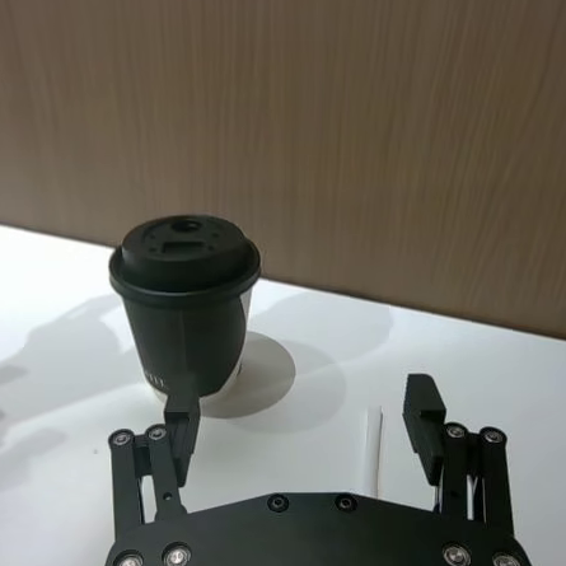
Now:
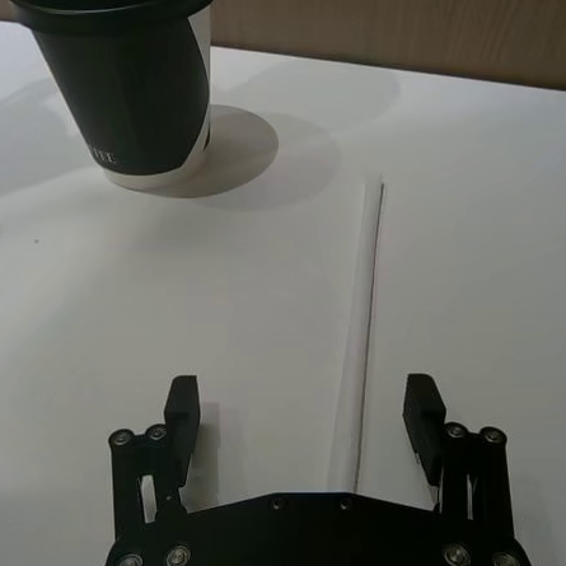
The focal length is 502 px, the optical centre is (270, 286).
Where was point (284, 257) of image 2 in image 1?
[301, 479]
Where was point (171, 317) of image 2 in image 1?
hidden
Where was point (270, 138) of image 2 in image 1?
[288, 364]
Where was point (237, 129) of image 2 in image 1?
[261, 354]
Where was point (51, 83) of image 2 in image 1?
[108, 300]
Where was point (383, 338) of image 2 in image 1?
hidden
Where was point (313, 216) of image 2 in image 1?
[324, 441]
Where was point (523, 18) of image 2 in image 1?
[487, 279]
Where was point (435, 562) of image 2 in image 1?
on the gripper
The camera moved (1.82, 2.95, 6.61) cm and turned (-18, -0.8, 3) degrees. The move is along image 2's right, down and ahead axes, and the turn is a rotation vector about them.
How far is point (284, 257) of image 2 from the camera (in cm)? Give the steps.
Same point in image 1: (301, 479)
Lens distortion: small
With the camera's turn undone = (301, 479) rotated by (18, 0.8, -3) degrees = (311, 311)
Parallax in y = 311 − 257 = 54 px
Pixels from centre = 311 − 286 = 25 px
Depth = (focal length × move down − pixels from centre × move ahead) / parallax = (502 × 2.95 − 25 × 6.61) / 54 = (1480.9 − 165.25) / 54 = 1315.65 / 54 = 24.4 cm
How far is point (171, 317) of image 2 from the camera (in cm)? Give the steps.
Same point in image 1: hidden, so can't triangulate
Depth ≈ 21.5 cm
